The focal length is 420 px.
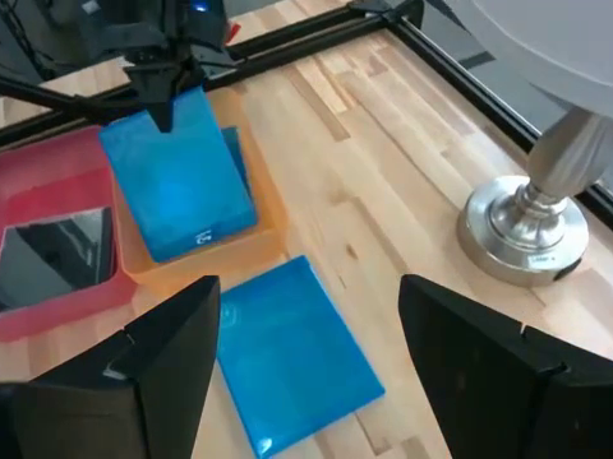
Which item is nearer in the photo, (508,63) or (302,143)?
(508,63)

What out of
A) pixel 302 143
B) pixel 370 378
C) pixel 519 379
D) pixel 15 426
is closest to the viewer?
pixel 15 426

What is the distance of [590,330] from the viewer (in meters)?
0.434

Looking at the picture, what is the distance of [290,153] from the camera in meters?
0.589

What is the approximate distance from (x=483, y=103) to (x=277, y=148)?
0.299m

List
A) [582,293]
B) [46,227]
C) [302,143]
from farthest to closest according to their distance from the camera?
[302,143]
[46,227]
[582,293]

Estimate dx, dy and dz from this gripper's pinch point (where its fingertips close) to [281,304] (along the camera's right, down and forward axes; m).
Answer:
(-0.032, 0.064, 0.349)

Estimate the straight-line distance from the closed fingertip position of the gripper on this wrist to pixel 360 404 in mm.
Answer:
329

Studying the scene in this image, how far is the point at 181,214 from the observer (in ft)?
1.630

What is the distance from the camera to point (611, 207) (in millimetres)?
494

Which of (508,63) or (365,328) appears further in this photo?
(365,328)

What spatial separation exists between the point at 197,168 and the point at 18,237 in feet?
0.810

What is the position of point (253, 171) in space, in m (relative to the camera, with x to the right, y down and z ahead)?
(-0.074, -0.080, 0.568)

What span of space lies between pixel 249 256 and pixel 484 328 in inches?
16.50

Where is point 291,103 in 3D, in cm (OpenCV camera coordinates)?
(-2.4, -19.6, 64.5)

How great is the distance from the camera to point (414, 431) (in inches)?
15.36

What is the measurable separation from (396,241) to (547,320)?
0.173 meters

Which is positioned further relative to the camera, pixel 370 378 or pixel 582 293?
pixel 582 293

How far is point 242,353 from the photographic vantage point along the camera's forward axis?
0.430m

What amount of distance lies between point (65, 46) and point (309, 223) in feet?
6.165

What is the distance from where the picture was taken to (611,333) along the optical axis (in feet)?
1.414

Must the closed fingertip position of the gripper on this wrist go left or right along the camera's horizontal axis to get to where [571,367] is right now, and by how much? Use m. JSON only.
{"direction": "right", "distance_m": 0.036}

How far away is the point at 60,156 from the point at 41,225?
0.367 ft

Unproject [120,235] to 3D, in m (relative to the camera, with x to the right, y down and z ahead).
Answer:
(-0.209, 0.006, 0.453)

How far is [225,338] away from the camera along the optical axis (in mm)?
439

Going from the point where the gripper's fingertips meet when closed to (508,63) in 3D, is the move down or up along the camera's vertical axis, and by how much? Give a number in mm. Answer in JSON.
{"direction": "up", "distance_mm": 112}

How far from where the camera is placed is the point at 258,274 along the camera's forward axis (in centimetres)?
48.5
